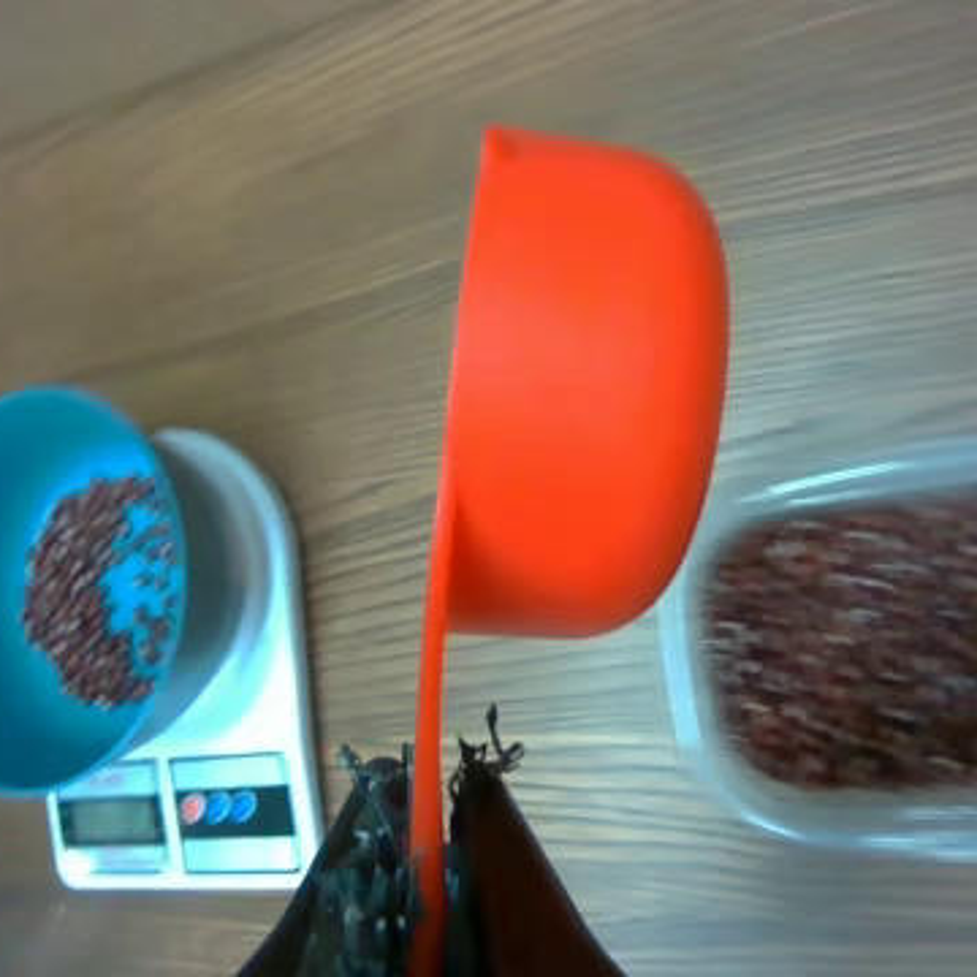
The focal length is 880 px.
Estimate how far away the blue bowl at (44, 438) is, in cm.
36.4
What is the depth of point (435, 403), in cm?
41.4
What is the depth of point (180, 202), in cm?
49.1
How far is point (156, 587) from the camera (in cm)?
41.2
